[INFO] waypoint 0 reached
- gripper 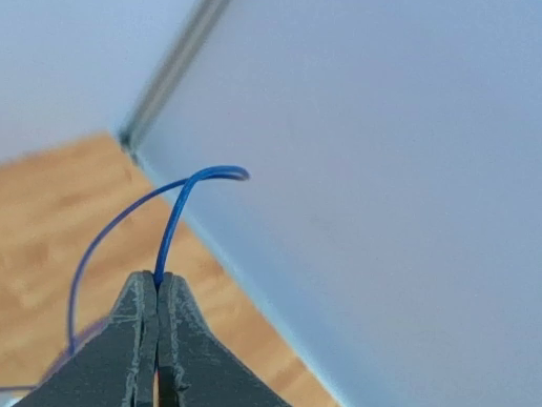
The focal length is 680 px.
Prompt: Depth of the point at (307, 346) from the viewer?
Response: 98.1cm

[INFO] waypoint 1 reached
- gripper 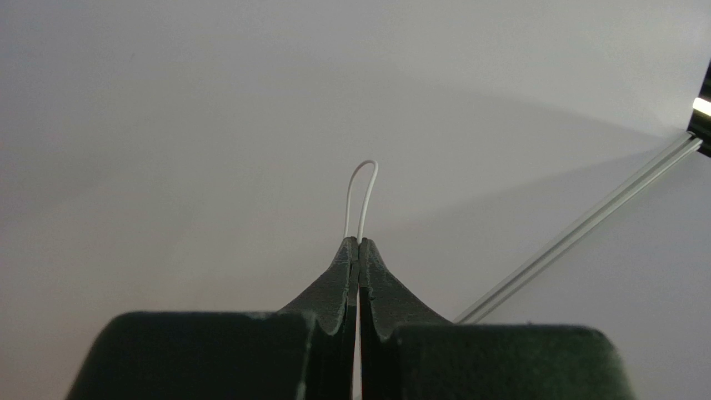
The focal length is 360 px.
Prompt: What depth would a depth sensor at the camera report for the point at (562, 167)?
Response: 54.2cm

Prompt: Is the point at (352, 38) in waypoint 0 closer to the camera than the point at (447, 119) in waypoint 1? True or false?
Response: false

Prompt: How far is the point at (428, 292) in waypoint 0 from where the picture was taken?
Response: 90.3cm

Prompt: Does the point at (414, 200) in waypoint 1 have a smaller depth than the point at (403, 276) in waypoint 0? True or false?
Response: true

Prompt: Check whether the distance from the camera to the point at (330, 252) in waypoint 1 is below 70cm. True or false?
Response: true

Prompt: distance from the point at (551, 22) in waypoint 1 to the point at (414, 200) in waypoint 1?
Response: 21.3cm

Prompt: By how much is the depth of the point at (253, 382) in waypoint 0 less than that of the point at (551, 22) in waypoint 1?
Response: 23.7cm

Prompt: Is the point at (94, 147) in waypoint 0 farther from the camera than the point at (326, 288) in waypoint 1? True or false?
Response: true

